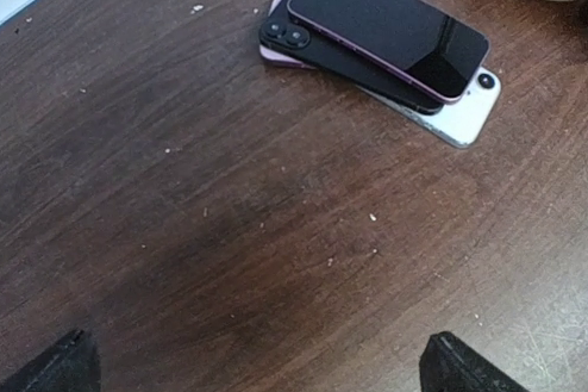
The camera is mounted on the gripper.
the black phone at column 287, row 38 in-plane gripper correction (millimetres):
right: 19; up: 46
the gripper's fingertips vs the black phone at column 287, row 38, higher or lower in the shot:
lower
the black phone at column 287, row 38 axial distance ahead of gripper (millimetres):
229
